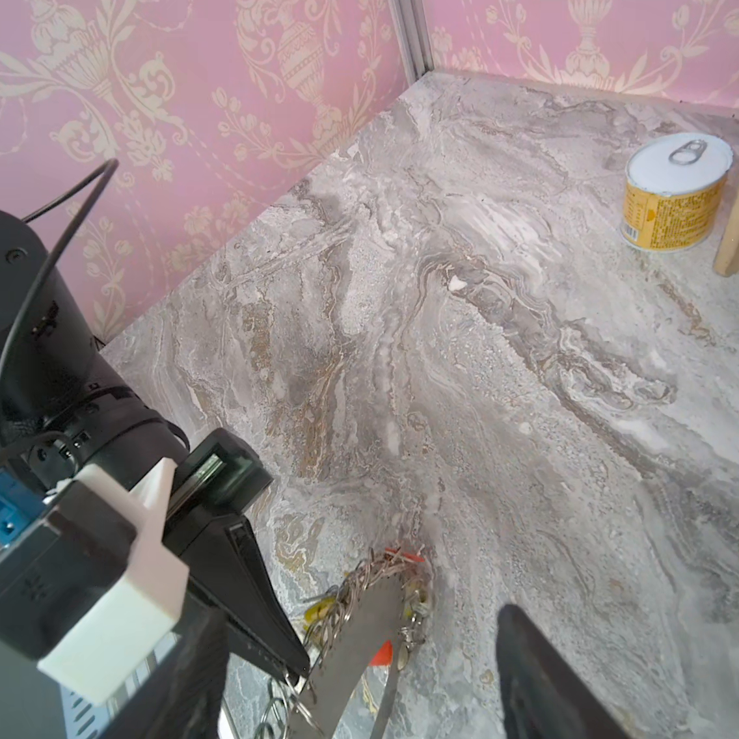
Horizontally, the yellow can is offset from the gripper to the right.
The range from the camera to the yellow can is 37 cm.
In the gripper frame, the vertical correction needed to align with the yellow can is 7 cm up.
